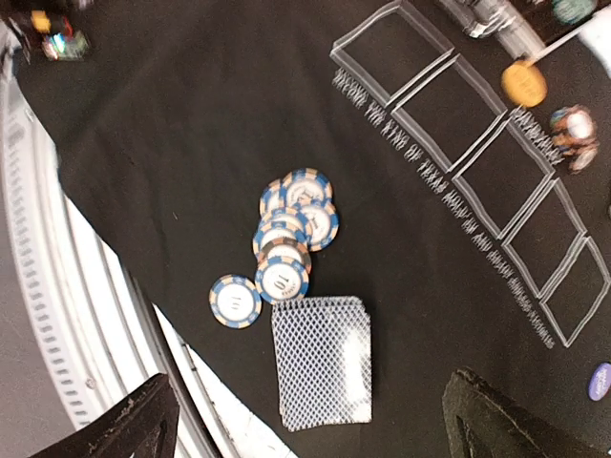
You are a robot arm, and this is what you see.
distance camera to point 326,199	24.4 cm
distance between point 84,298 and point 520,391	41.9 cm
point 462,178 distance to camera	25.5 cm
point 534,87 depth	26.5 cm
